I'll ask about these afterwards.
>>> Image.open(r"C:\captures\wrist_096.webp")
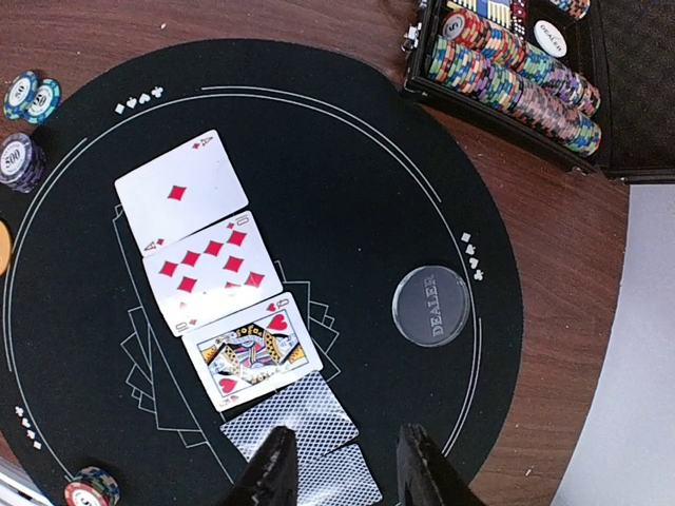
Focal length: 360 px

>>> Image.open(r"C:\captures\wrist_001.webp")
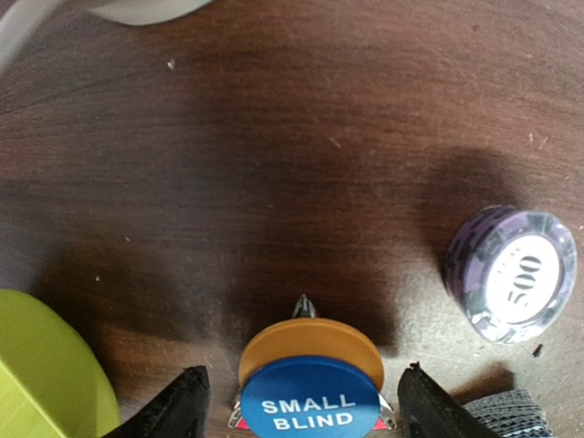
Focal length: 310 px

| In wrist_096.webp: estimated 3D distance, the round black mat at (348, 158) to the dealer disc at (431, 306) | 12.4 cm |
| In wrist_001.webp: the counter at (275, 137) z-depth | 8.8 cm |
